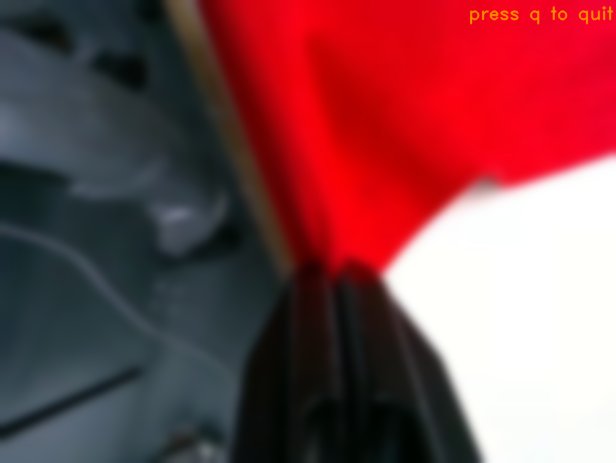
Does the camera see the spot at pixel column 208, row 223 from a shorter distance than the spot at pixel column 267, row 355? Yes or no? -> no
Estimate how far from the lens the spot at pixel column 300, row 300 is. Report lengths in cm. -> roughly 7.1 centimetres
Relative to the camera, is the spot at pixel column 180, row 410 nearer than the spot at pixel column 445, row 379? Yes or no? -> no
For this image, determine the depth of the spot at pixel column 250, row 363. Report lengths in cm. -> roughly 6.2 centimetres
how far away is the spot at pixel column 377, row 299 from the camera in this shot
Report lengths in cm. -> roughly 7.2 centimetres
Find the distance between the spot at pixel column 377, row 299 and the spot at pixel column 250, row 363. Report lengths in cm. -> roughly 2.6 centimetres
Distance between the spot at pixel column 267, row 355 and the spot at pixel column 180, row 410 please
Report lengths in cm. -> roughly 93.0 centimetres
